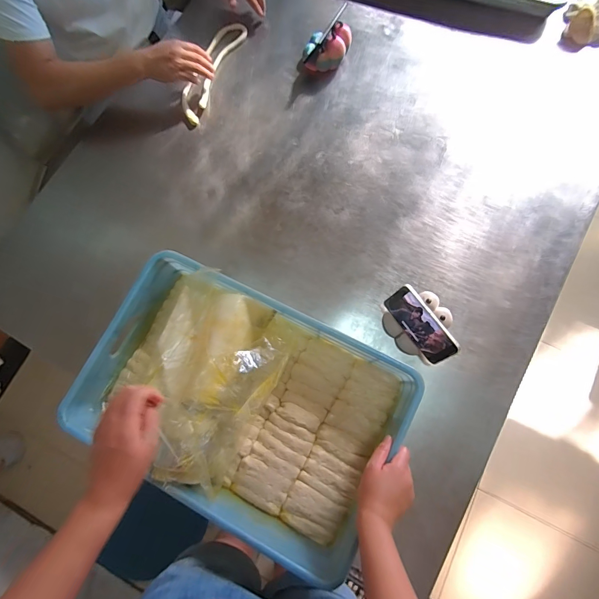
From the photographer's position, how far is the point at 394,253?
2.369 ft

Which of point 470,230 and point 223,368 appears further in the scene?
point 470,230

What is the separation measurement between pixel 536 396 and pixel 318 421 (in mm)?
1112

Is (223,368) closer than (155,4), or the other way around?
(223,368)

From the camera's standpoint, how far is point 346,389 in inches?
24.26

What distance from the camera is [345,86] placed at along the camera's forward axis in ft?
2.764

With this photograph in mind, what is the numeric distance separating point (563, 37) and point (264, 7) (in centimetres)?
77.1

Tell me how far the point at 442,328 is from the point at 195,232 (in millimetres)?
544

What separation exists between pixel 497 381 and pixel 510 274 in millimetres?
227

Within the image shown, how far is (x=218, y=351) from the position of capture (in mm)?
542

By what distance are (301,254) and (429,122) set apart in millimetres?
454

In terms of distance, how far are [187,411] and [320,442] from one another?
0.787ft

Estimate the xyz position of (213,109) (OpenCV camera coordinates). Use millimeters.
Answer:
(-209, -464, 821)

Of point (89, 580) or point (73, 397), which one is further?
point (89, 580)

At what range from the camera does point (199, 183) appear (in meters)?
0.776

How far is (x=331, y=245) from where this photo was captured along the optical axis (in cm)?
73.8

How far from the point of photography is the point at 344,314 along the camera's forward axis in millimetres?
702

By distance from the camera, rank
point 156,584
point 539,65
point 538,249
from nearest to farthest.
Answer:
point 156,584 → point 538,249 → point 539,65

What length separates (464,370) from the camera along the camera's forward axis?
0.671 m

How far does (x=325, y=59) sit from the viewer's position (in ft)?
2.691

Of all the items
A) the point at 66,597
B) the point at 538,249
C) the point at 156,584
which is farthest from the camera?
the point at 538,249

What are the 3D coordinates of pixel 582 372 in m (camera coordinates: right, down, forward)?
(1.048, 0.271, 1.245)

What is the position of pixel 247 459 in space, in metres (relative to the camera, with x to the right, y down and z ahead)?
(-0.091, 0.279, 0.588)
